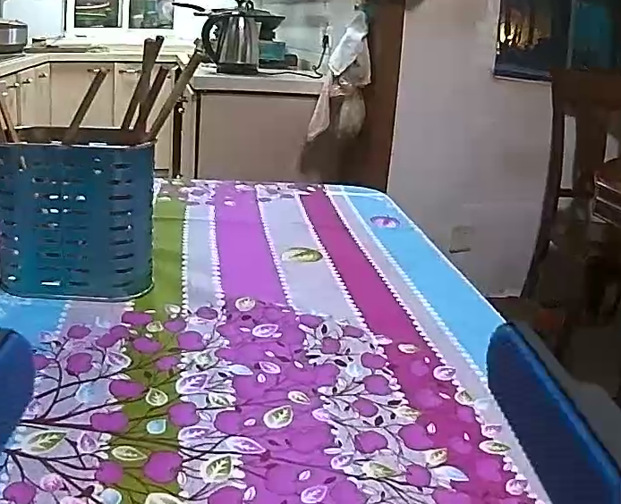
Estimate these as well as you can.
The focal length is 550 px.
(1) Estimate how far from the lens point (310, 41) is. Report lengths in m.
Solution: Looks like 2.407 m.
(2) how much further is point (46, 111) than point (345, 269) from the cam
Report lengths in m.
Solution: 2.194 m, approximately.
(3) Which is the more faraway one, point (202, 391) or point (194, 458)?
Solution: Point (202, 391) is further.
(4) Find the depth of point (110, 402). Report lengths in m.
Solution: The depth is 0.349 m.
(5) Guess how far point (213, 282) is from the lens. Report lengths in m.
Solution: 0.526 m from the camera.
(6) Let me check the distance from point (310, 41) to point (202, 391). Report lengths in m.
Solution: approx 2.296 m
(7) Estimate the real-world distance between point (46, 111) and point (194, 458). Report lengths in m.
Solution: roughly 2.991 m
